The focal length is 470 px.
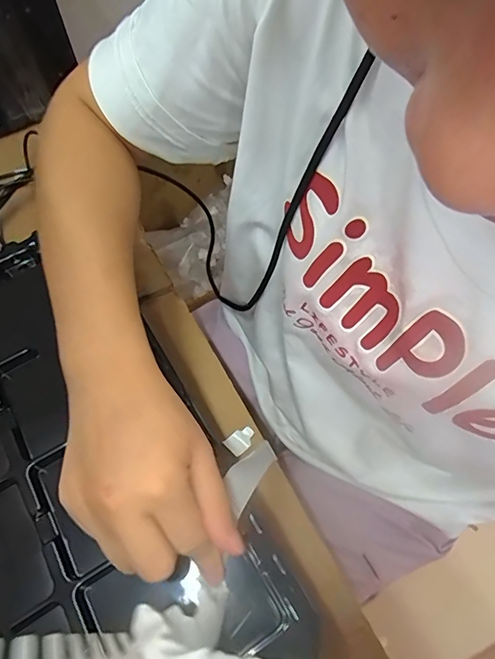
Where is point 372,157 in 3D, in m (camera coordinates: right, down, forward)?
(0.068, -0.094, 0.253)

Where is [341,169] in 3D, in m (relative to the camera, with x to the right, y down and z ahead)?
(0.054, -0.093, 0.270)

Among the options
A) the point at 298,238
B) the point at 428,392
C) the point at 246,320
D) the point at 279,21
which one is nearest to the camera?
the point at 279,21

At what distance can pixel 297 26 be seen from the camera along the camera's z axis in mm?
247

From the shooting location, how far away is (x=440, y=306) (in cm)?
25.8

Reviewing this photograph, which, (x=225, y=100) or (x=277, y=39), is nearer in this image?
(x=277, y=39)

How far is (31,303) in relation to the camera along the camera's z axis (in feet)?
1.206

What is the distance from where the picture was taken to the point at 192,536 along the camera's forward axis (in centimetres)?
25.1

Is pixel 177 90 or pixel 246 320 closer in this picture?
pixel 177 90

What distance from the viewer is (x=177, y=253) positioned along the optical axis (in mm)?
1050

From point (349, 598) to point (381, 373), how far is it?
0.181 metres

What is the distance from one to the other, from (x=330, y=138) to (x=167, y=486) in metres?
0.212

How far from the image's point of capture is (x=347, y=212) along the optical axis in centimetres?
27.7

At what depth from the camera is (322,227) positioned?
0.293 m

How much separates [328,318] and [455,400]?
0.318 ft

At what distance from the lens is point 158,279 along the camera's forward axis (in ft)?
1.564

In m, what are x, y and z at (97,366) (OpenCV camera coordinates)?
(-0.087, 0.021, 0.270)

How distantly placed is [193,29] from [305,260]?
154 mm

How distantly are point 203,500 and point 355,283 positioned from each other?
0.530 ft

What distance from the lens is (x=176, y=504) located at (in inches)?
9.63

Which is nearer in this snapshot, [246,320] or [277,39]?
[277,39]

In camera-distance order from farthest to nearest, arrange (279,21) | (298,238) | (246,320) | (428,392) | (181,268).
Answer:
(181,268) > (246,320) > (298,238) > (428,392) > (279,21)
